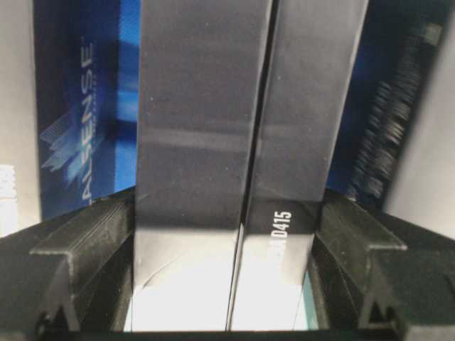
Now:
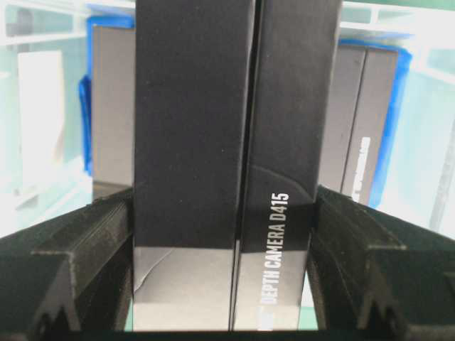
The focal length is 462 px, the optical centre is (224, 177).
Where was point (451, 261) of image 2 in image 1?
on the gripper
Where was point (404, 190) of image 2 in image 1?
out of view
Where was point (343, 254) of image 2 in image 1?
on the gripper
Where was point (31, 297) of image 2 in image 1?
on the gripper
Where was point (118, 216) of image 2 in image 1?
on the gripper
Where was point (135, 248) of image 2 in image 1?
moved
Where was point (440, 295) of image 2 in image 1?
on the gripper
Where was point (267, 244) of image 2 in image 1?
moved
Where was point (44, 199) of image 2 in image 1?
out of view
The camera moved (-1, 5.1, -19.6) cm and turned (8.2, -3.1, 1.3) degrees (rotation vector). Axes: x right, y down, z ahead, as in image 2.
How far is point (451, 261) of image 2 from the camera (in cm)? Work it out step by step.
Same point in image 1: it moves with the camera, so can't triangulate
Estimated depth ≈ 8.6 cm
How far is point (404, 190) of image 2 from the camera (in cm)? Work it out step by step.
Same point in image 1: out of view, so can't triangulate
Estimated depth ≈ 41.2 cm
